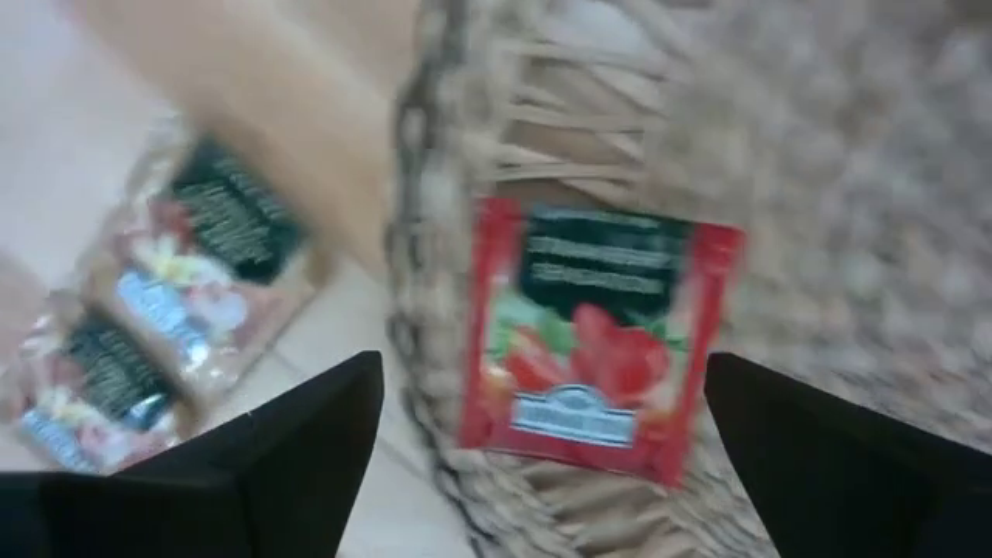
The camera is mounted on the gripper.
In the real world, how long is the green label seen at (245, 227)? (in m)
Around 0.041 metres.
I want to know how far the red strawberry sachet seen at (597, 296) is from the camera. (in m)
Around 0.133 metres.
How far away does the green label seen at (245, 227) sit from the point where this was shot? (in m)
Around 0.151 metres.
